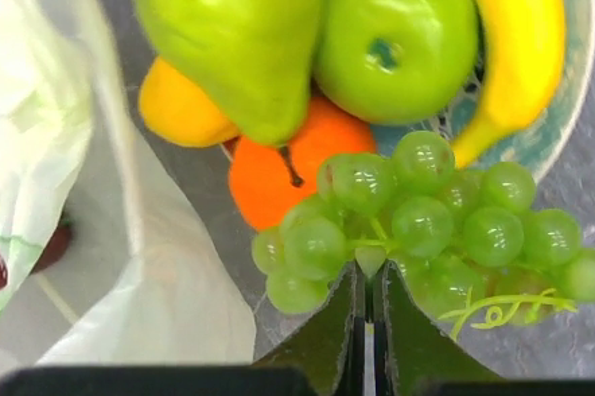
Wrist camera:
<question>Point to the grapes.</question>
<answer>(x=432, y=225)</answer>
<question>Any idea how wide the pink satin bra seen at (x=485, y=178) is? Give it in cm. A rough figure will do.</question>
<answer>Pink satin bra not visible.</answer>
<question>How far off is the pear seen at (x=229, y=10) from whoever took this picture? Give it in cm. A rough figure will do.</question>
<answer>18</answer>
